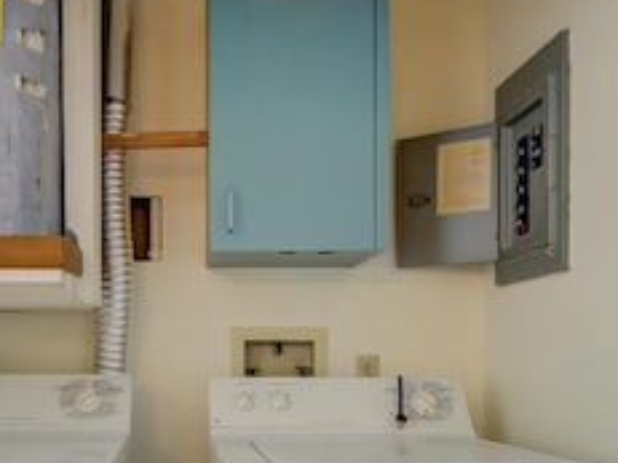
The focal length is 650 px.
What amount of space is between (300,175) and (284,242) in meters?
0.19

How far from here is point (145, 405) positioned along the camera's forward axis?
6.89 feet

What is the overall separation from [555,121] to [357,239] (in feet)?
1.88

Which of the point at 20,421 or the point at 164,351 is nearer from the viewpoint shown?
the point at 20,421

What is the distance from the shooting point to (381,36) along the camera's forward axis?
2.00 meters

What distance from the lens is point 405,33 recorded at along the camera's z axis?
8.32ft

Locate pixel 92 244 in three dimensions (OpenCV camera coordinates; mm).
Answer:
(-608, 38, 1761)

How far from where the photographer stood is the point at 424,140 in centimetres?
240

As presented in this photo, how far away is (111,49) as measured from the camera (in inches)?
81.9

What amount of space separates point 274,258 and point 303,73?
0.54m

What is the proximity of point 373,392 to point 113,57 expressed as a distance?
4.27 ft

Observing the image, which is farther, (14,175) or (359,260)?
(359,260)

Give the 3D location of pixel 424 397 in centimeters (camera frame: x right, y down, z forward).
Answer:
(33, 52, 206)

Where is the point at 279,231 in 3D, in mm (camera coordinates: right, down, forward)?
(-100, 13, 1909)

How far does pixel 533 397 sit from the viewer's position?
6.50ft

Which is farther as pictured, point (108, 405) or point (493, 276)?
point (493, 276)

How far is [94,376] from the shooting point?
6.25 feet

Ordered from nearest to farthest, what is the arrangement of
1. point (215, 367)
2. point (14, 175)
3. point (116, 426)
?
point (14, 175), point (116, 426), point (215, 367)

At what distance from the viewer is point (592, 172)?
182 cm

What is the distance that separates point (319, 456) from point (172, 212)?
108cm

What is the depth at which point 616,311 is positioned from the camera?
168 centimetres

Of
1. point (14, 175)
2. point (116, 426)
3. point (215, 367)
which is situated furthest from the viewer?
point (215, 367)

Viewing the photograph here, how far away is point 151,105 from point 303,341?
0.96m
